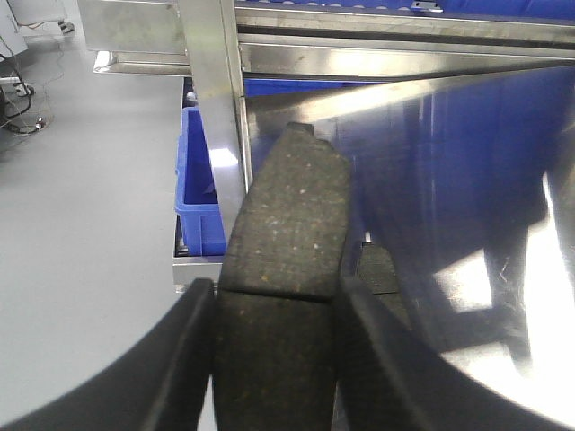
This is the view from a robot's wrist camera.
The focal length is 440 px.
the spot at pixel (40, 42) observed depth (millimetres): 2438
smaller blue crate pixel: (199, 192)
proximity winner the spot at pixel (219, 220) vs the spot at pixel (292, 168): spot at pixel (292, 168)
